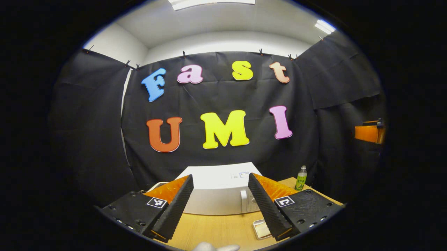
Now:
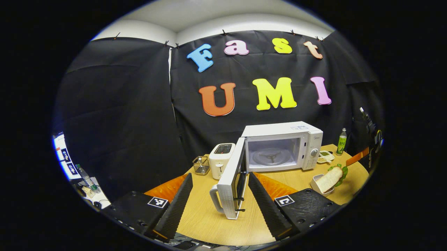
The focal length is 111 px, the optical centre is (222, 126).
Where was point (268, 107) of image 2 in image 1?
[215, 145]
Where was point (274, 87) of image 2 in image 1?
[224, 122]
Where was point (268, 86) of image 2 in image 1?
[217, 122]
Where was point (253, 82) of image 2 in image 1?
[201, 117]
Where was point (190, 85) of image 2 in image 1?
[139, 116]
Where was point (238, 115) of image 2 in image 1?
[183, 152]
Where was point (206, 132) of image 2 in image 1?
[153, 167]
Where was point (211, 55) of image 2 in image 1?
[163, 83]
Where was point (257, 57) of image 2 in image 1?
[210, 86]
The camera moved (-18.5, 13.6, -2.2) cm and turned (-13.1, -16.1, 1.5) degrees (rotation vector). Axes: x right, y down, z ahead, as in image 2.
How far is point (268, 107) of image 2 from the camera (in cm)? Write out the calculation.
Match in image 1: (215, 145)
Lens distortion: too large to triangulate
Depth ≈ 81.9 cm
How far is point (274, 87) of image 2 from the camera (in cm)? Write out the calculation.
Match in image 1: (224, 122)
Lens distortion: too large to triangulate
Depth ≈ 78.1 cm
